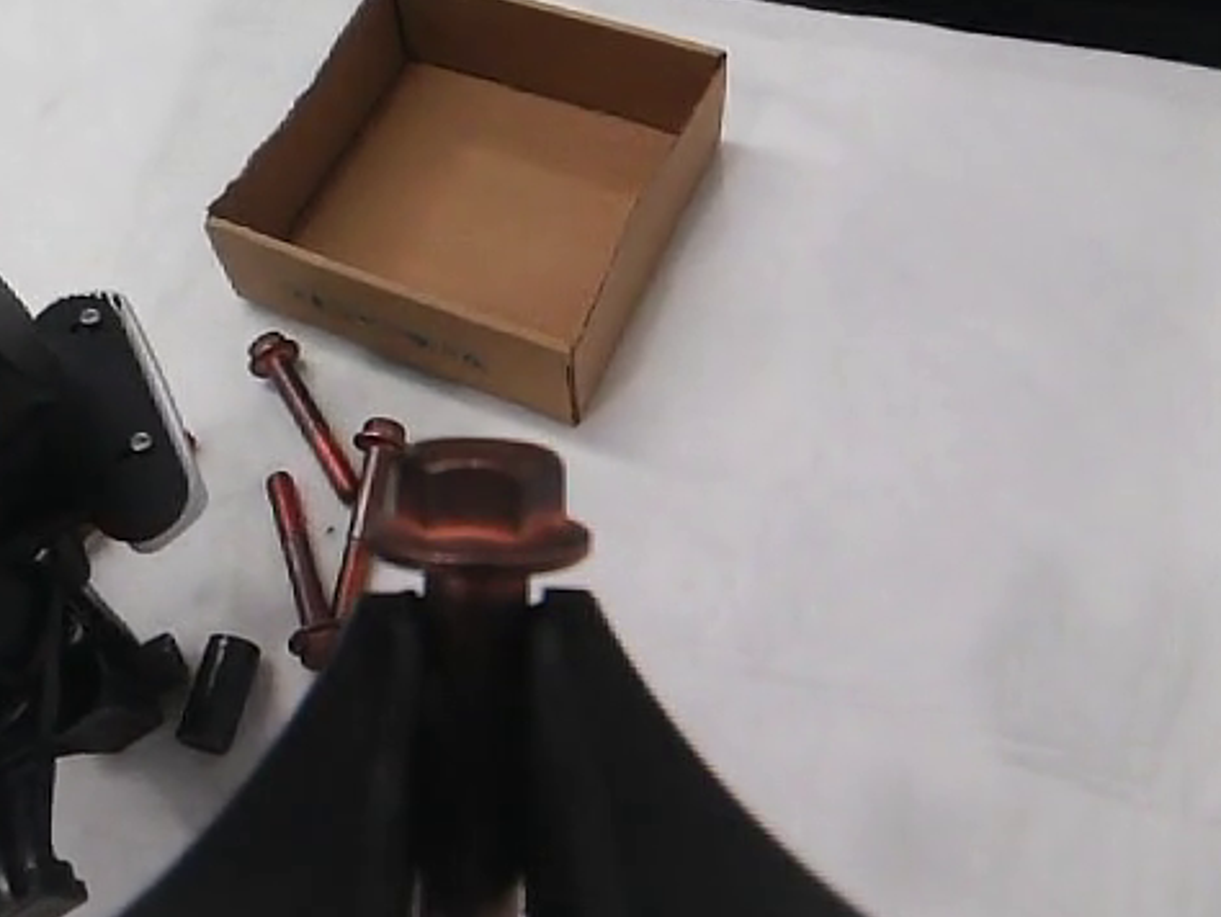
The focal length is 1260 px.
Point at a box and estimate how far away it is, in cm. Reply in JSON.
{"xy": [405, 325], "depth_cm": 44.9}
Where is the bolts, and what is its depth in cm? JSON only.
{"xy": [307, 418], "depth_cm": 45.5}
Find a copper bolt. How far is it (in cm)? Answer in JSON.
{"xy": [477, 516], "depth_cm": 10.6}
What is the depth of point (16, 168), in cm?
55.2
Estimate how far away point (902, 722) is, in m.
0.391
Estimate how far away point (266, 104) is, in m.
0.559
